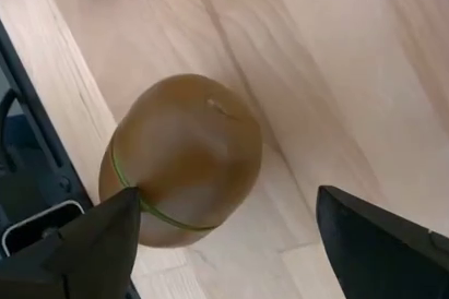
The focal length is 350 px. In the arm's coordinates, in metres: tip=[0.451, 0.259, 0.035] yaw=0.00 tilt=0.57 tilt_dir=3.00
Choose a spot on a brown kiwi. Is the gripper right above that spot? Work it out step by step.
Brown kiwi: at (181, 158)
Where the gripper would land: (230, 198)
Gap right in the picture ~ -0.013 m
Gap up in the picture ~ 0.013 m
Picture right, in the arm's axes = (cos(yaw), sin(yaw)) = (cos(0.00), sin(0.00)) = (1.000, 0.000)
Picture up, in the arm's axes = (-sin(yaw), cos(yaw)) = (0.000, 1.000)
Move = gap right * picture right + gap up * picture up = -0.013 * (1.000, 0.000) + 0.013 * (0.000, 1.000) = (-0.013, 0.013) m
Target = tip + move = (0.451, 0.259) + (-0.013, 0.013) = (0.438, 0.272) m
Length of the move = sqrt((-0.013)**2 + 0.013**2) = 0.018 m
Lined up (within 0.02 m)? 0.018 < 0.02, so yes
